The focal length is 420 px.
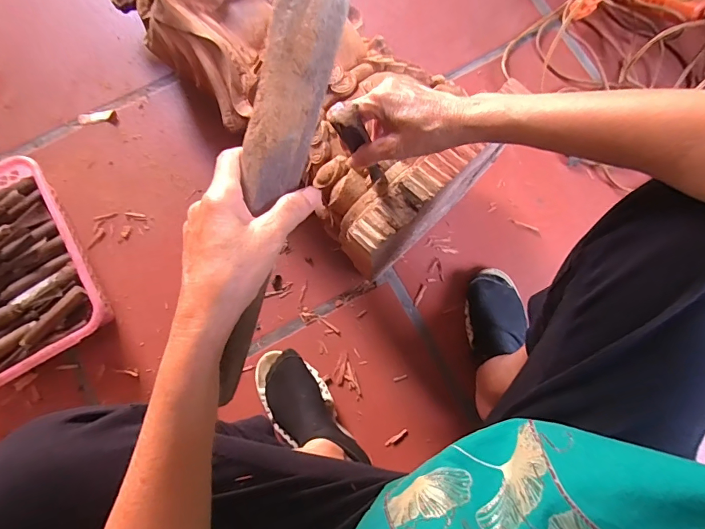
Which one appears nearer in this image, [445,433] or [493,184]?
[445,433]

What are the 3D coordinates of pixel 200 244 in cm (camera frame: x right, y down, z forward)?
(-10.1, -1.3, 28.1)

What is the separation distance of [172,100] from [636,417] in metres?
0.821

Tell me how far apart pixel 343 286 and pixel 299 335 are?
0.355ft

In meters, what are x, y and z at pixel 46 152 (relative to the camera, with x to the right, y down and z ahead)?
(-0.544, -0.200, 0.750)

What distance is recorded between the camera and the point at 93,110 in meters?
0.777

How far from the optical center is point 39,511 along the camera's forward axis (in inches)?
11.26

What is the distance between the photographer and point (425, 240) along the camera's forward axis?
0.711 m

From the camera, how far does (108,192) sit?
73.3 centimetres

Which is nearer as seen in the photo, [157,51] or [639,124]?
[639,124]

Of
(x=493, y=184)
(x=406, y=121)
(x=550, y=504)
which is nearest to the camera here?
(x=550, y=504)

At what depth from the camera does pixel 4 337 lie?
2.031 ft

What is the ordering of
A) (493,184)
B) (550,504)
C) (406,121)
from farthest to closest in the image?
(493,184)
(406,121)
(550,504)

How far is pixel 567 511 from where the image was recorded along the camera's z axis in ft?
0.758

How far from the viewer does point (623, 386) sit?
34.4 centimetres

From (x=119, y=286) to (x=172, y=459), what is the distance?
0.518 metres

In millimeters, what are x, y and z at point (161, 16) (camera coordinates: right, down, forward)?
(-288, -374, 634)

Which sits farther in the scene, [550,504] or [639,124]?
[639,124]

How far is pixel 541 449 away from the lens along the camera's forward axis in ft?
0.891

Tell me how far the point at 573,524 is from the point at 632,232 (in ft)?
0.686

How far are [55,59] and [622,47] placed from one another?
3.438 ft

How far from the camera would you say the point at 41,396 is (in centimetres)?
67.5

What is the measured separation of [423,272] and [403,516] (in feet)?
1.519
